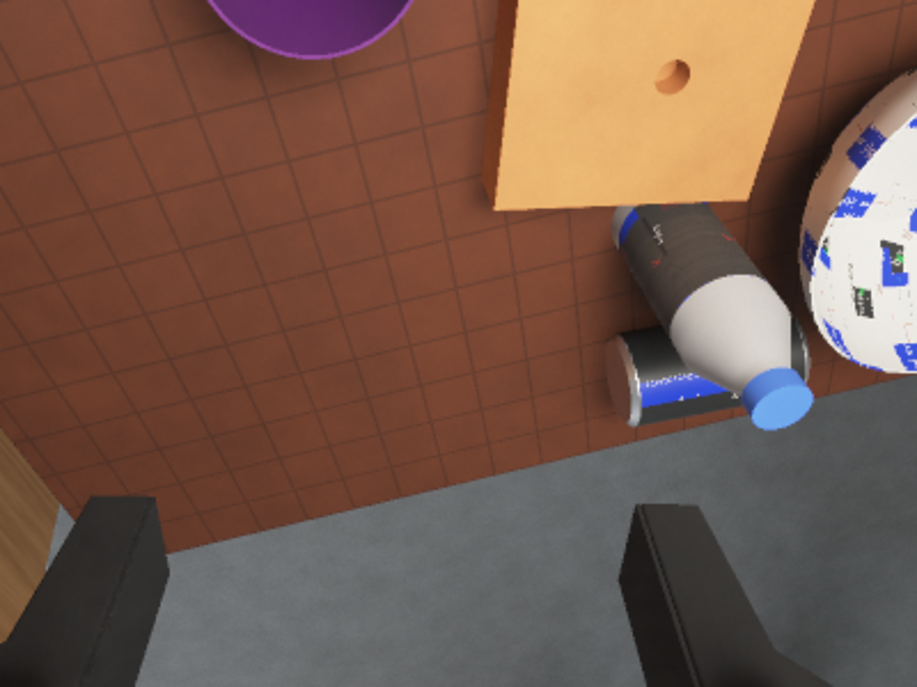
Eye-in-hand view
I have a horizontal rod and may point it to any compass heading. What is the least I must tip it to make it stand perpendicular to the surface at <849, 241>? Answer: 46°
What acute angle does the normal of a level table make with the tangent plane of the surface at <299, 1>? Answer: 2°
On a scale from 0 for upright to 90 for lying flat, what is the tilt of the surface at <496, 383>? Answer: 90°
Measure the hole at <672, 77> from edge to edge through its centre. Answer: 19 mm
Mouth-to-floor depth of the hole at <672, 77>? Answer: 18 mm
